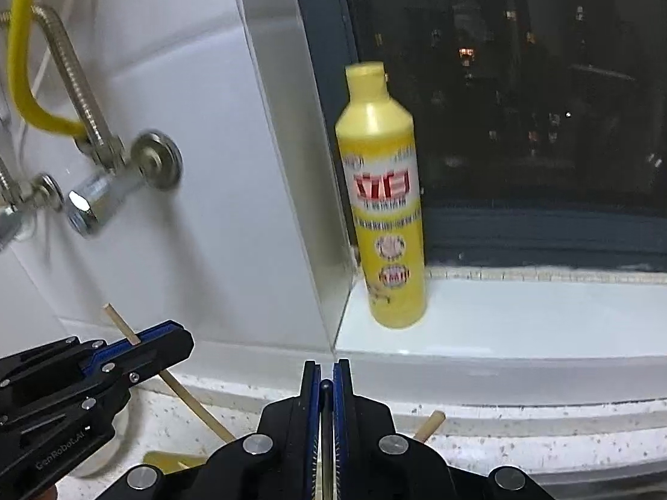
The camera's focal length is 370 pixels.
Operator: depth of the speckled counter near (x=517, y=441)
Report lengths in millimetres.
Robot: ~365 millimetres
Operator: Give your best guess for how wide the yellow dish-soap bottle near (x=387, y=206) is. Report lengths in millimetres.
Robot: ~55 millimetres
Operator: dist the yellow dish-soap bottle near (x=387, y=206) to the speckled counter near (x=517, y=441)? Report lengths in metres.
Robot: ~0.314 metres
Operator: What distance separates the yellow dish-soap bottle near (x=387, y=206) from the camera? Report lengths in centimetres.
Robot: ~27.4 centimetres
